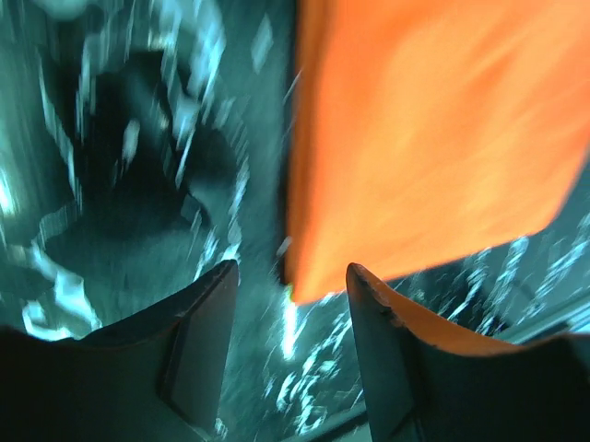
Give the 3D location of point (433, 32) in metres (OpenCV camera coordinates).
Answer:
(0.056, -0.078, 0.145)

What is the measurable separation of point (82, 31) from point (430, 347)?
126 mm

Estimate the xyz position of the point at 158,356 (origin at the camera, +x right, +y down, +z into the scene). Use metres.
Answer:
(-0.026, 0.025, 0.066)

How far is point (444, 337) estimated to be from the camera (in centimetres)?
7.3

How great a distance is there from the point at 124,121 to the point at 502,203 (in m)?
0.227

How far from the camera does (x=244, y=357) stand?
0.215 metres

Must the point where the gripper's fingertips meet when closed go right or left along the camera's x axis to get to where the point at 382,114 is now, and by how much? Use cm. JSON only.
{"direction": "right", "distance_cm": 3.9}

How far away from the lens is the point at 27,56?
103mm

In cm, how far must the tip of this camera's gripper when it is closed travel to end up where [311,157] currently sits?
4.9

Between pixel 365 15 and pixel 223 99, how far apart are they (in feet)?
0.197

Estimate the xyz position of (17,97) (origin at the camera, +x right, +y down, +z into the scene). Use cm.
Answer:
(-8.3, -3.8, 10.6)

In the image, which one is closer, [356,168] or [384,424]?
[384,424]

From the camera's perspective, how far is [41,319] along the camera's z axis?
14.3 centimetres

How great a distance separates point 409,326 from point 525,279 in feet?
1.199

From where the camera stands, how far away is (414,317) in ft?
0.289

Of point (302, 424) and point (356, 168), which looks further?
point (302, 424)

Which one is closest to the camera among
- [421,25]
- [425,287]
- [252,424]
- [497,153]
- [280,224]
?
[421,25]

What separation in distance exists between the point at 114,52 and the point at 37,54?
0.068 ft

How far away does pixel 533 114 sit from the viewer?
0.683 feet

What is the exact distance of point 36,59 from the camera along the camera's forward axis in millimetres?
104

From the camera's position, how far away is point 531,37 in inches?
6.87

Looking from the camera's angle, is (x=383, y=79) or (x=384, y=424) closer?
(x=384, y=424)

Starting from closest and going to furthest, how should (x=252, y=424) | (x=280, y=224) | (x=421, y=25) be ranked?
(x=421, y=25) < (x=280, y=224) < (x=252, y=424)

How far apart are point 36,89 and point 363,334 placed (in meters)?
0.126

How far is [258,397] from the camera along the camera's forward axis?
0.795ft

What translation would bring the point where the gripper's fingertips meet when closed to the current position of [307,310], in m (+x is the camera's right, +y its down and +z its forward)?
(0.009, 0.034, 0.073)

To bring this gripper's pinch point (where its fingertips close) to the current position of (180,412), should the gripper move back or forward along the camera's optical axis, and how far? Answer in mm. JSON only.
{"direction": "back", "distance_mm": 70}
